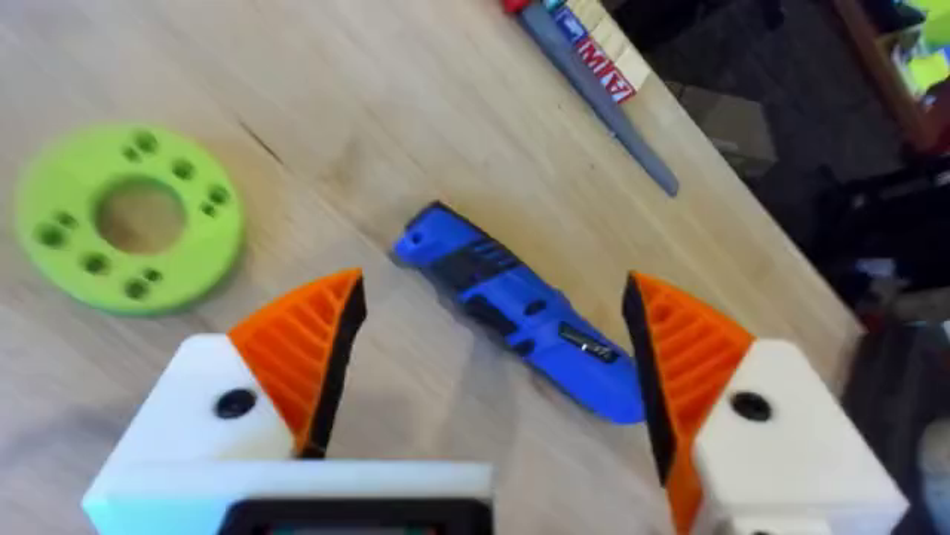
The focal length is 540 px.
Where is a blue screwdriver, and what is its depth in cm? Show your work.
Location: (517, 315)
Edges: (508, 345), (553, 288)
Size in pixels = √((553 − 508)² + (345 − 288)²) = 73 px
Actual size ≈ 4.5 cm
Distance = focal length × actual size / size in pixels = 540 × 4.5 / 73 = 33.3 cm
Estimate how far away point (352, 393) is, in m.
0.305
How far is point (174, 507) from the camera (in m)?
0.101
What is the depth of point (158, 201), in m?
0.268
